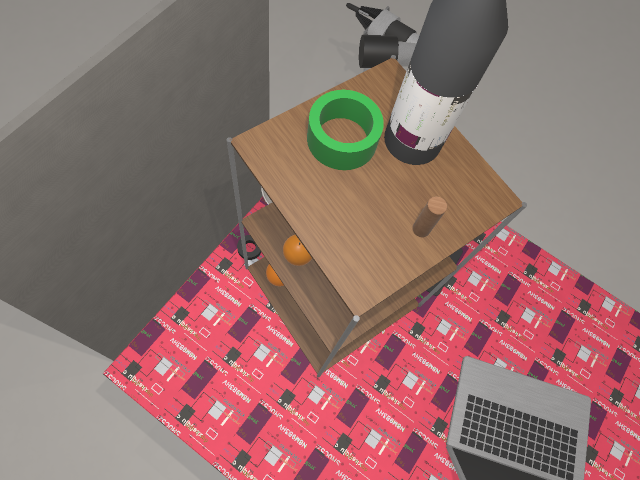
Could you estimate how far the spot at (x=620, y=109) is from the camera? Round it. 274 centimetres
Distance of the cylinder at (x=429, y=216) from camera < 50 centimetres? no
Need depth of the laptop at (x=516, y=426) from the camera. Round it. 115 centimetres
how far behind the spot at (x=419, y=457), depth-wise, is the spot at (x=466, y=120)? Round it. 151 centimetres
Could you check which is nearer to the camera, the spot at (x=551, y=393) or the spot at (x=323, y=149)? the spot at (x=323, y=149)
